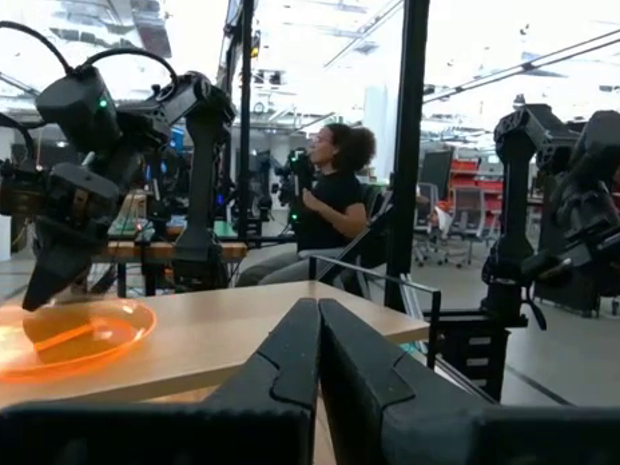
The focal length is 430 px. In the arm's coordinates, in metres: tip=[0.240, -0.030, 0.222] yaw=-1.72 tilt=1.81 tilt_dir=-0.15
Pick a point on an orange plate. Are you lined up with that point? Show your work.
Orange plate: at (7, 344)
Where the gripper would land if lowered vertically: below the picture
Error right in the picture ~ -0.214 m
Error up in the picture ~ 0.205 m
Picture right, in the arm's axes = (cos(yaw), sin(yaw)) = (cos(-1.72), sin(-1.72)) = (-0.149, -0.989)
Picture up, in the arm's axes = (-sin(yaw), cos(yaw)) = (0.989, -0.149)
Move = error right * picture right + error up * picture up = -0.214 * (-0.149, -0.989) + 0.205 * (0.989, -0.149) = (0.235, 0.181) m
New position = tip + move = (0.240, -0.030) + (0.235, 0.181) = (0.475, 0.151) m
Length of the move = sqrt(0.235**2 + 0.181**2) = 0.297 m
Lined up (within 0.02 m)? 0.297 >= 0.02, so no
